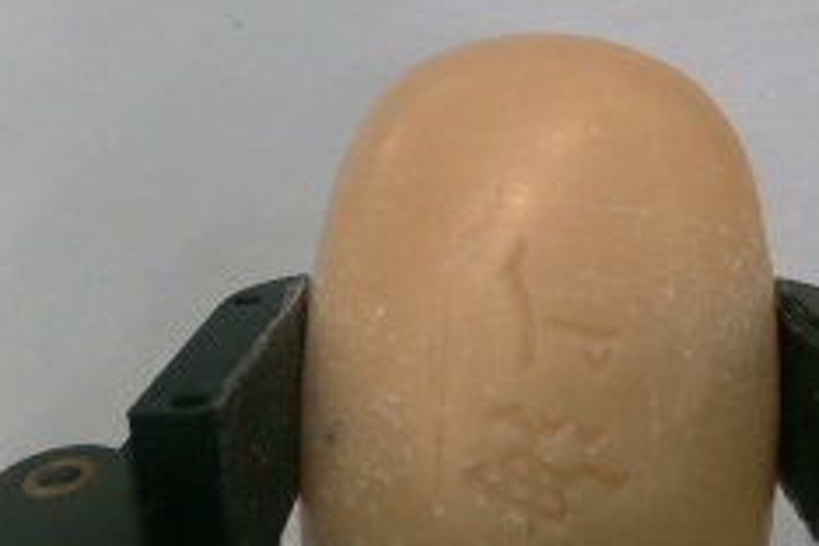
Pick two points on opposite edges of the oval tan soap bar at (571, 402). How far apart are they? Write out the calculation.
Physical size ≈ 5.3 cm
Edges: (306, 402), (775, 402)
Size in pixels = 775 − 306 = 469 px
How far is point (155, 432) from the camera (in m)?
0.069
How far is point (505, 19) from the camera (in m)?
0.167
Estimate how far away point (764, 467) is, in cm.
8.7
